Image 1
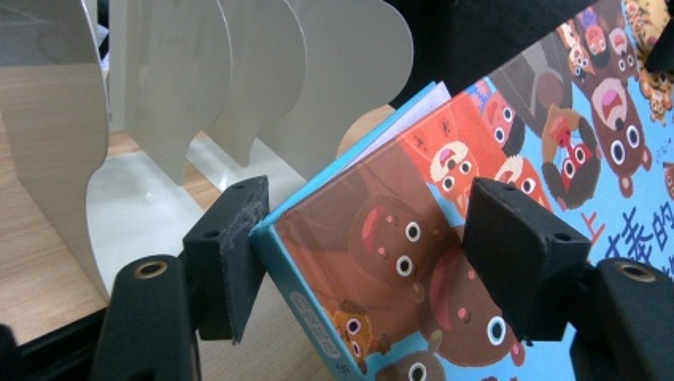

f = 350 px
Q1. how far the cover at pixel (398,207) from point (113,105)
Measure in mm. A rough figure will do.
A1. 233mm.

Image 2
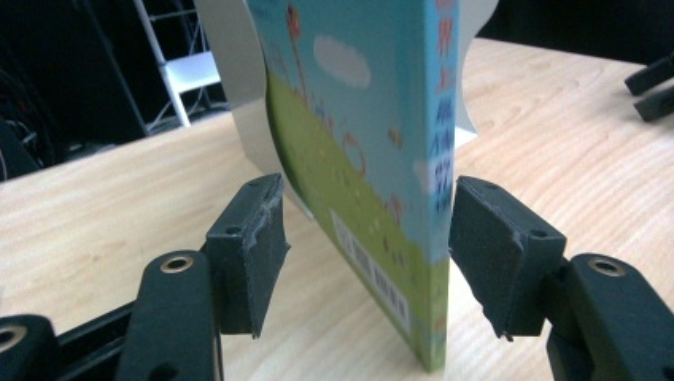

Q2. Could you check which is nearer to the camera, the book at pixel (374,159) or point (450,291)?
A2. The book at pixel (374,159).

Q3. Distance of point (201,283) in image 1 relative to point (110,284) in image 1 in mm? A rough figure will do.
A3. 161mm.

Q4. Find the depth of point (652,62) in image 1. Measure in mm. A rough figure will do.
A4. 179mm.

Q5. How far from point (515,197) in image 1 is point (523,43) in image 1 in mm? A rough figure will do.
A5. 1293mm.

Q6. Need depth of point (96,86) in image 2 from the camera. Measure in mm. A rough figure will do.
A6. 1415mm.

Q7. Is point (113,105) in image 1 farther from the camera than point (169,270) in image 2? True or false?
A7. True.

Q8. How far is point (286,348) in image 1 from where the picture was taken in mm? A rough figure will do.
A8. 205mm.

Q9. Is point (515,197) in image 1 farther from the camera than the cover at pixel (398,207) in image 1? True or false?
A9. False.

